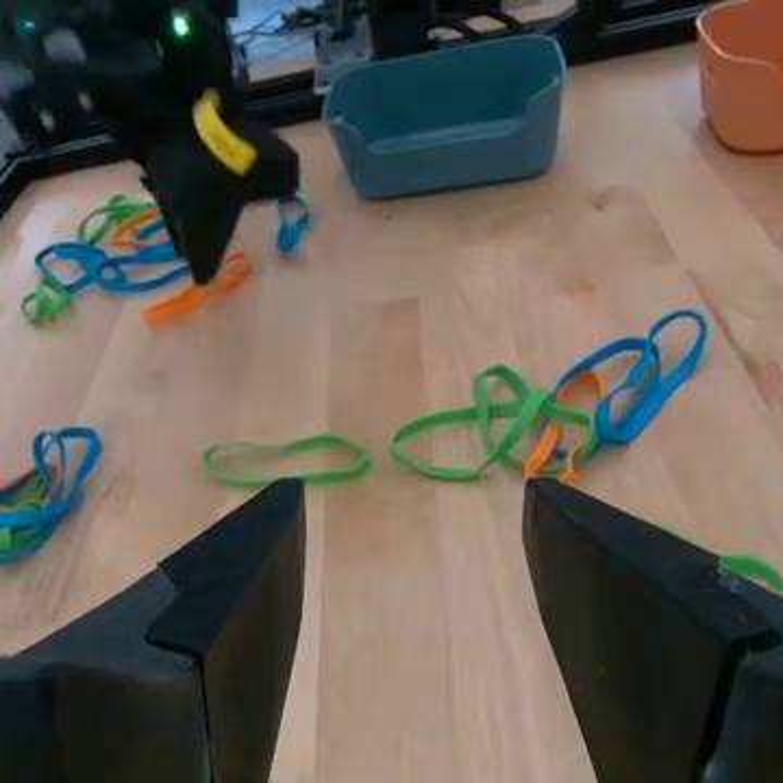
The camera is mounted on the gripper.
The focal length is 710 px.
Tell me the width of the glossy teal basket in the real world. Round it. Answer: 0.14 m
